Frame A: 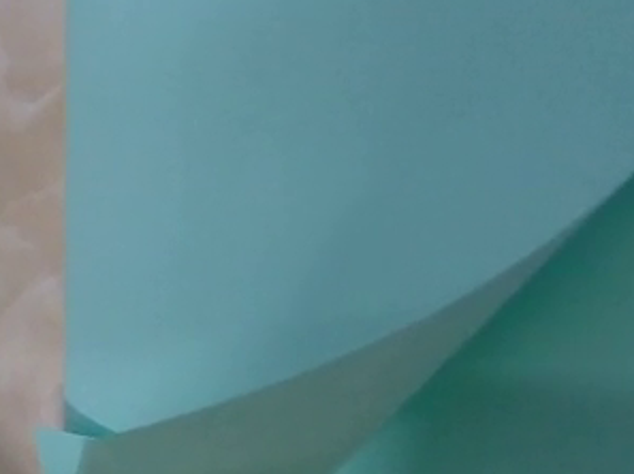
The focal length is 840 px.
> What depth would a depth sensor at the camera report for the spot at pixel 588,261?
Roughly 0.09 metres.
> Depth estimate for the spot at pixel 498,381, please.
Roughly 0.09 metres.
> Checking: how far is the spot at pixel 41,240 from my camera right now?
Roughly 0.14 metres.
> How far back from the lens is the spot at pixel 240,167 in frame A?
Roughly 0.11 metres.
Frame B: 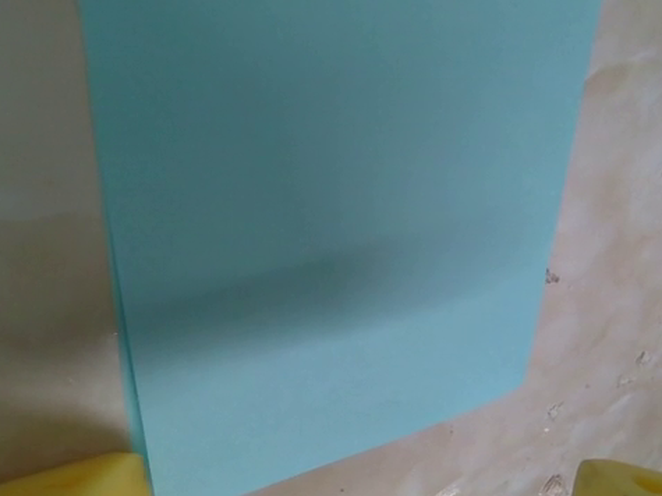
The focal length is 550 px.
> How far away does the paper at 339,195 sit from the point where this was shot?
Roughly 0.10 metres.
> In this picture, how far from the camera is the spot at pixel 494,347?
Roughly 0.14 metres.
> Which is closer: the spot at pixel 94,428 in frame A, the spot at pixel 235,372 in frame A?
The spot at pixel 235,372 in frame A.
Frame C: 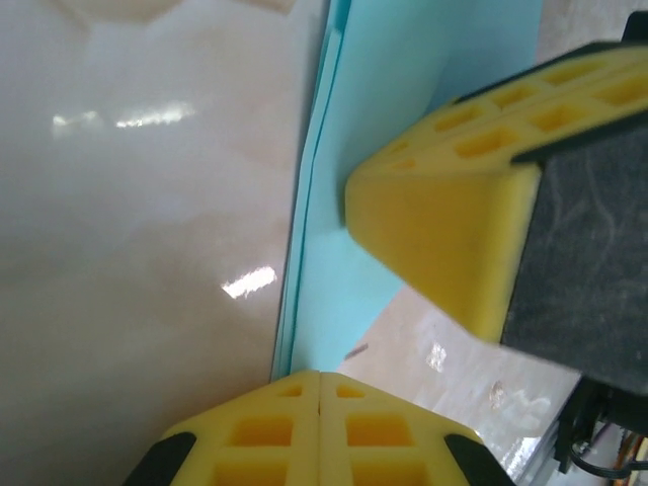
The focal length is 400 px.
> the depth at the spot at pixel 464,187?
Roughly 0.06 metres.
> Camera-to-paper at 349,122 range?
Roughly 0.09 metres.
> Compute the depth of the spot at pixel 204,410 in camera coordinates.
Roughly 0.08 metres.
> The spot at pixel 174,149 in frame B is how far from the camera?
Roughly 0.08 metres.
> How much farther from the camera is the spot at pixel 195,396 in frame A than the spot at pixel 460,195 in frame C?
0.06 metres.
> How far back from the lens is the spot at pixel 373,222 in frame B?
Roughly 0.10 metres.
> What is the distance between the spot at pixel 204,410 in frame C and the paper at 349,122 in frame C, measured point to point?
Roughly 0.07 metres.
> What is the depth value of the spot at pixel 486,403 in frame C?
Roughly 0.19 metres.
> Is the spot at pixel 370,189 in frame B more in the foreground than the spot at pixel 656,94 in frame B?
Yes.
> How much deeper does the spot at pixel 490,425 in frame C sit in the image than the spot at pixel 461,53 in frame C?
Roughly 0.09 metres.
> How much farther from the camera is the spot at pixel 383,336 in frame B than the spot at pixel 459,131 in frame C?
0.03 metres.
